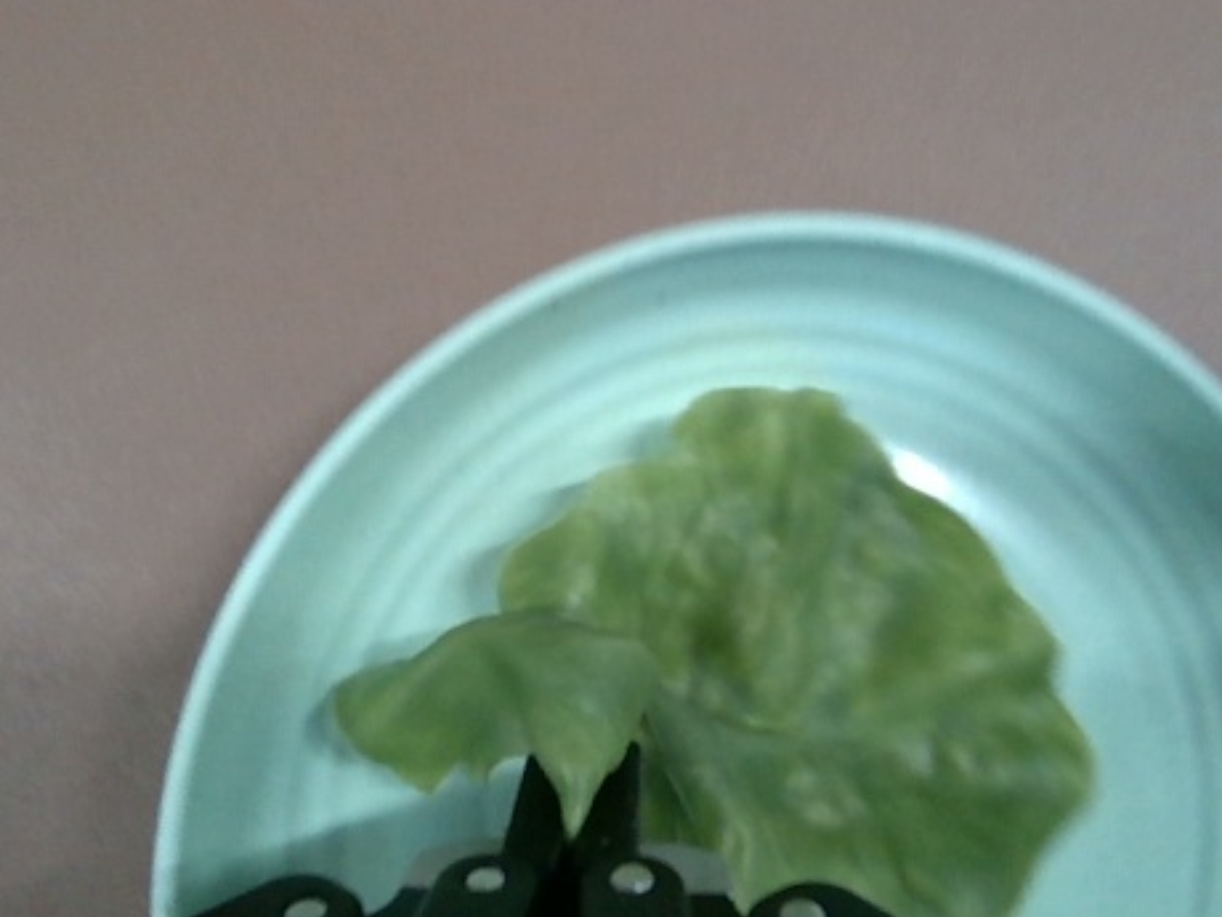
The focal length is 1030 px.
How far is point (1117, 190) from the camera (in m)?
0.197
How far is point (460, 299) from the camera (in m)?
0.176
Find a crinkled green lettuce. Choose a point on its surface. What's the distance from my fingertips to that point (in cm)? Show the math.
Where the fingertips would meet: at (583, 834), depth ≈ 16.4 cm
Crinkled green lettuce: at (819, 657), depth ≈ 16.0 cm
Forward = object depth - fingertip depth = 16.0 - 16.4 = -0.4 cm
Right of the fingertips ≈ 3.7 cm
Down from the fingertips ≈ -2.9 cm
Straight-line distance = sqrt(forward^2 + right^2 + down^2) = sqrt((-0.4)^2 + 3.7^2 + (-2.9)^2) = 4.7 cm
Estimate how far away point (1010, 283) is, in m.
0.169
